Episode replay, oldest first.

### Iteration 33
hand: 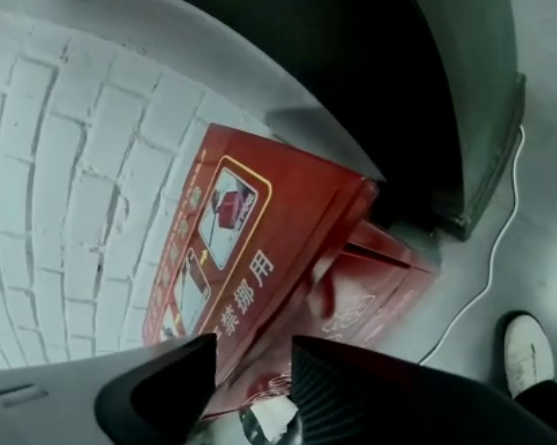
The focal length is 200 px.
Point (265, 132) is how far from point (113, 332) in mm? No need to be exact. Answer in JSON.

{"estimate_mm": 505}


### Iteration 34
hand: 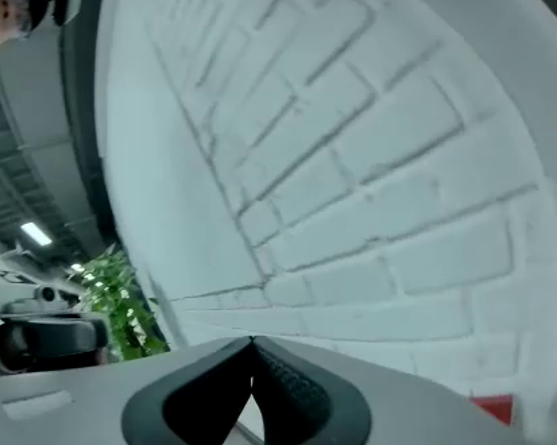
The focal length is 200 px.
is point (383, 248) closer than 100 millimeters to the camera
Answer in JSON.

{"estimate": false}

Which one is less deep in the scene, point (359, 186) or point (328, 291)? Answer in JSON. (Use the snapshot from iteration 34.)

{"estimate": "point (359, 186)"}

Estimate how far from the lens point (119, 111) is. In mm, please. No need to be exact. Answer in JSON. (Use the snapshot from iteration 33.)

{"estimate_mm": 187}

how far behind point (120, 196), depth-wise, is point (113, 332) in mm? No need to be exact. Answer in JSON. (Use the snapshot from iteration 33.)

{"estimate_mm": 95}

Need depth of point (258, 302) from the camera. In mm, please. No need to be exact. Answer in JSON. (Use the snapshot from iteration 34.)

{"estimate_mm": 399}

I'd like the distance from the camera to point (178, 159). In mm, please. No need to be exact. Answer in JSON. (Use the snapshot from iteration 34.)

{"estimate_mm": 474}

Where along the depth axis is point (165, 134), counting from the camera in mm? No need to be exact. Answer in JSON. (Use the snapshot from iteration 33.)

{"estimate_mm": 227}

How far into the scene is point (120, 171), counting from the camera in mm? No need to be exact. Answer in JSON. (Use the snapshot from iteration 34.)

{"estimate_mm": 1188}

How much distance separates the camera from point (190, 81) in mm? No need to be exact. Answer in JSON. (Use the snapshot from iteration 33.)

{"estimate_mm": 210}

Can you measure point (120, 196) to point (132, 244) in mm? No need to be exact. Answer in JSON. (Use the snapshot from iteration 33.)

{"estimate_mm": 83}

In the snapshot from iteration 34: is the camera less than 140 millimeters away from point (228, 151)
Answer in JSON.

{"estimate": false}

